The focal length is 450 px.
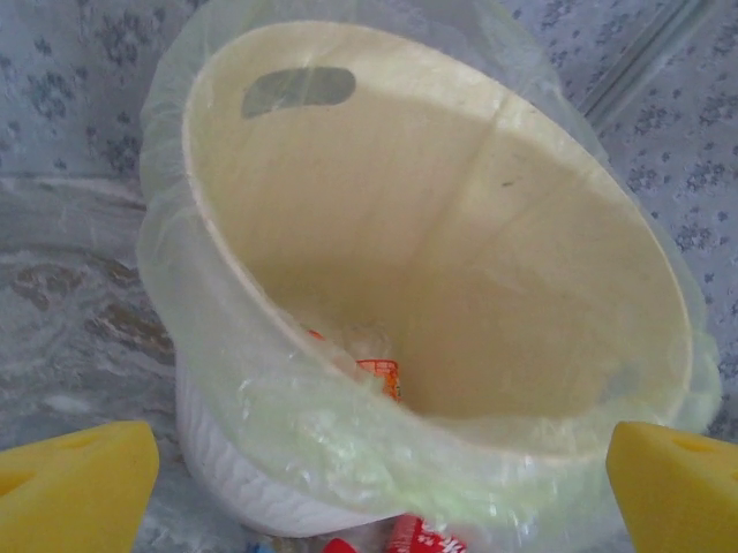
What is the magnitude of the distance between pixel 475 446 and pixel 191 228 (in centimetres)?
10.6

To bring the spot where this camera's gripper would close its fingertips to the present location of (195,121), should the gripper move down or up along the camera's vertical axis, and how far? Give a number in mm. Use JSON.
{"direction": "up", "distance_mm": 93}

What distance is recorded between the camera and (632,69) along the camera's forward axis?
0.657 m

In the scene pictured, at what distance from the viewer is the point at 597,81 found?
0.686m

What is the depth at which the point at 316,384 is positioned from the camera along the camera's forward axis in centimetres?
12.7

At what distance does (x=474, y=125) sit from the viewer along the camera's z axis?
0.324 m

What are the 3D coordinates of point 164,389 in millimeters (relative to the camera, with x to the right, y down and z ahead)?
(-183, 98, 392)

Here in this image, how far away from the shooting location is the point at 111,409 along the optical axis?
0.366m

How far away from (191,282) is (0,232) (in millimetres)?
404

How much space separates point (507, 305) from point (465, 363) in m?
0.068

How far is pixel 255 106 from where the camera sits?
0.258 metres

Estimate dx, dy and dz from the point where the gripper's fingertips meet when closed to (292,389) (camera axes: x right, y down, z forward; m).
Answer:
(-0.025, -0.003, 0.036)

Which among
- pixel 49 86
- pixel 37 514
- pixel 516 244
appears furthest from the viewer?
pixel 49 86

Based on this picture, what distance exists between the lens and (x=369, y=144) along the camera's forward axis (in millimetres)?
339

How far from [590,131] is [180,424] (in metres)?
0.349

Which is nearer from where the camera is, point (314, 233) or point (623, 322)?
point (623, 322)

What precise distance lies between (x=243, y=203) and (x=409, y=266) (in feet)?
0.543

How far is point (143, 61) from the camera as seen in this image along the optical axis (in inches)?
16.12

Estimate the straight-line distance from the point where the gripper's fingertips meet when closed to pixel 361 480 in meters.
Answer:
0.063

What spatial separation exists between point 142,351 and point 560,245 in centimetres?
35.9

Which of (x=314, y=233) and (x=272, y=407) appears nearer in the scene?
(x=272, y=407)

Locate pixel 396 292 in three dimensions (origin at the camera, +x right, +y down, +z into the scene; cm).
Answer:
(2.1, 1.4, 44.1)

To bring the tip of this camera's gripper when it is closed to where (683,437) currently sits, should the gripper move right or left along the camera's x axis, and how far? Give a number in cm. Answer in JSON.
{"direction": "right", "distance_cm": 5.4}

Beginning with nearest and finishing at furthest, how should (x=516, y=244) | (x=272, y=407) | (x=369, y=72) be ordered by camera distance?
1. (x=272, y=407)
2. (x=369, y=72)
3. (x=516, y=244)

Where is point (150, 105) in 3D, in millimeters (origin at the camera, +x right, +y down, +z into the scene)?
(-82, -63, 164)

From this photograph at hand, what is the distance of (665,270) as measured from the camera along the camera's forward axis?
24.7cm

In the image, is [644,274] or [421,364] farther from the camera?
[421,364]
